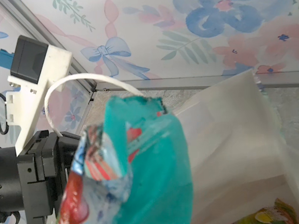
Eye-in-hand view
The spot at <216, 72> is how far from the camera? In mm, please. No need to be exact. 578 mm
At what distance from the camera does the spot at <266, 55> appear? In mm, please. No need to be exact. 516 mm
Quick one: depth of the spot at <185, 20>? In mm, please. No need to be exact. 492 mm
How much is the distance from the spot at <216, 72> to the spot at <159, 30>? In mm, please. No need to be exact. 142 mm
Estimate the distance that separates the spot at <266, 55> and the spot at <278, 19>. In mm, please. No need to be exact. 70 mm
i need the depth for the spot at <10, 32>
In mm, please. No need to be exact. 546 mm
